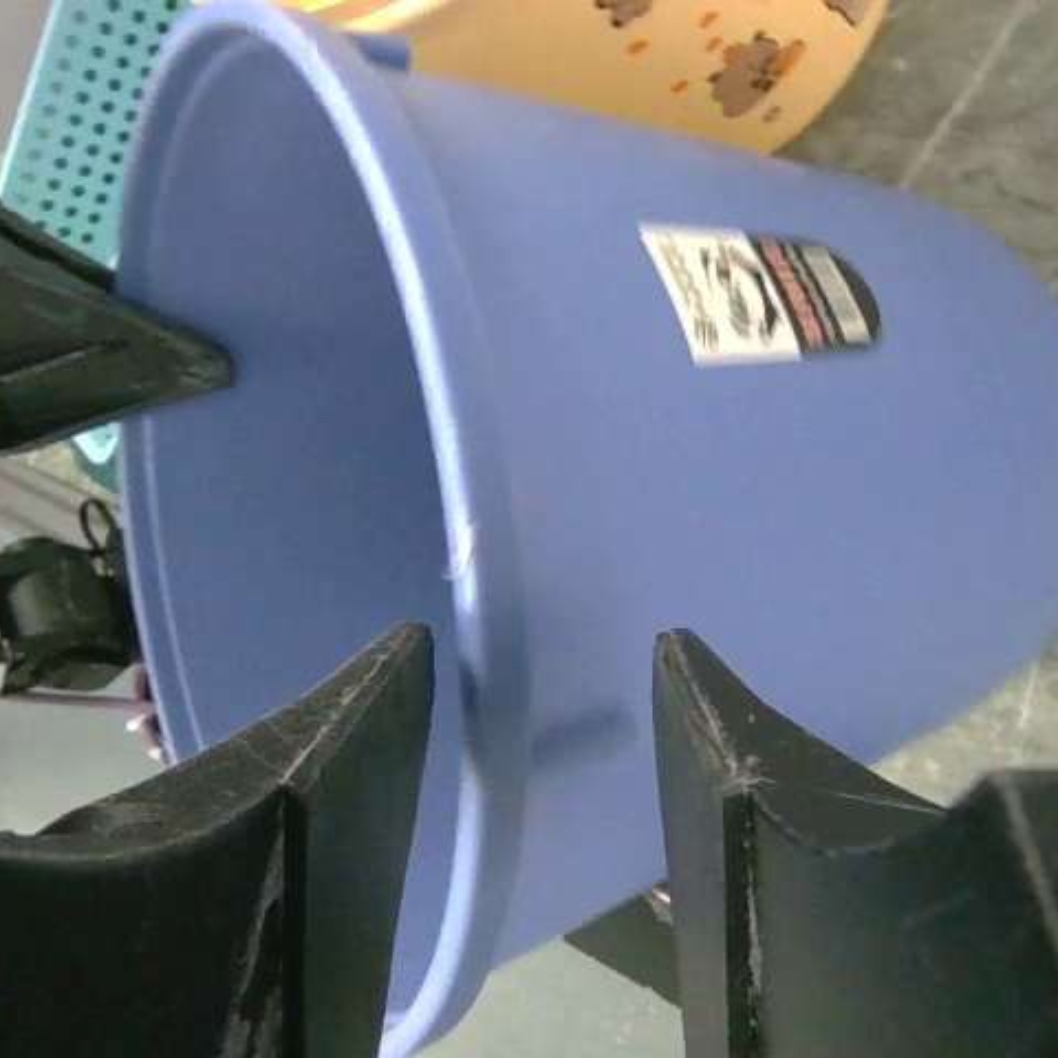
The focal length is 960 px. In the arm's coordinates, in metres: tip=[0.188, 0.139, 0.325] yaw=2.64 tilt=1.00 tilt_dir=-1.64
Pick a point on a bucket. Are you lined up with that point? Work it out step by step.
Bucket: pixel (664, 386)
Spot straight below the gripper: (544, 644)
Offset right in the picture: about 0.001 m
Offset up in the picture: about 0.045 m
Picture right, in the arm's axes = (cos(yaw), sin(yaw)) = (cos(2.64), sin(2.64)) = (-0.877, 0.481)
Picture up, in the arm's axes = (-sin(yaw), cos(yaw)) = (-0.481, -0.877)
Move = offset right * picture right + offset up * picture up = 0.001 * (-0.877, 0.481) + 0.045 * (-0.481, -0.877) = (-0.023, -0.039) m
Goal = tip + move = (0.188, 0.139) + (-0.023, -0.039) = (0.165, 0.100) m
Distance to move = sqrt((-0.023)^2 + (-0.039)^2) = 0.045 m
Lined up (within 0.02 m)? 0.045 >= 0.02, so no
